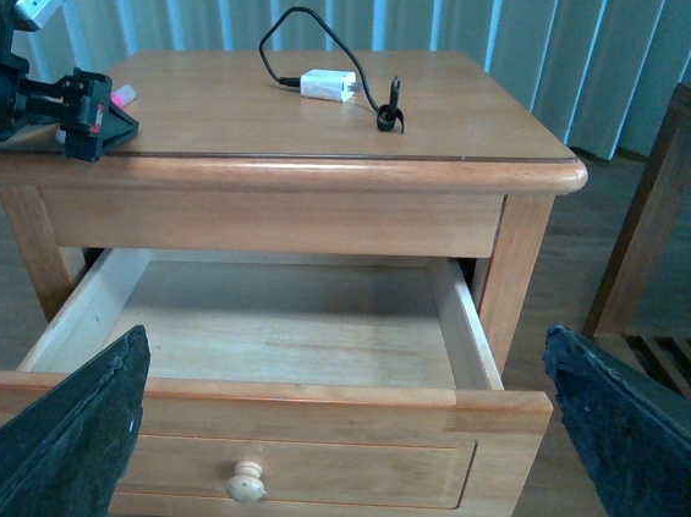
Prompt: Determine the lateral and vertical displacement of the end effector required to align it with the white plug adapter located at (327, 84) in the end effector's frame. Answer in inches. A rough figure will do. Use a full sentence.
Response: To center the white plug adapter located at (327, 84) on the tool axis, the gripper moves 1 in to the right and 2 in down.

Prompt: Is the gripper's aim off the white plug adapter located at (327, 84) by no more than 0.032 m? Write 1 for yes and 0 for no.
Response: 0

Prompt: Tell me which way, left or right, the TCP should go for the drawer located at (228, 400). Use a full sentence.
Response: Relative to the end effector, the drawer located at (228, 400) falls on the left.

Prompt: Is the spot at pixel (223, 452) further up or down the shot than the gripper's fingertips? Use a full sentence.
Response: The spot at pixel (223, 452) is further down in the shot.

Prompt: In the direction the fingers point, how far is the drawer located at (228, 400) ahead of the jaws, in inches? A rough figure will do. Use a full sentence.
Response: The along-axis distance from the fingertips to the drawer located at (228, 400) works out to 5 in.

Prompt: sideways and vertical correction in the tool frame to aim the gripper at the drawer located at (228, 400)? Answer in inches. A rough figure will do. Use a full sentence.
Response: The sideways and vertical offset from the gripper's axis to the drawer located at (228, 400) is 2 in to the left and 6 in down.

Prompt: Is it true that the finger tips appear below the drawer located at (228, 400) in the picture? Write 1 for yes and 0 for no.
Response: 0.

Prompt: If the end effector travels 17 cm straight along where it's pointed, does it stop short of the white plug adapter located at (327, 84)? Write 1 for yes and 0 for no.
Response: 1

